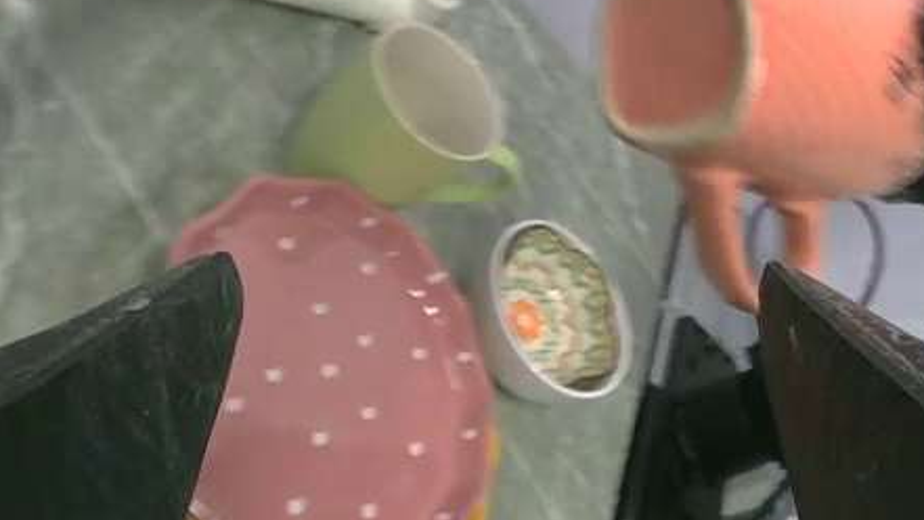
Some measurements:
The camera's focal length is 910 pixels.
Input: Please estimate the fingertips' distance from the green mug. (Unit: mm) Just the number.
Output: 292
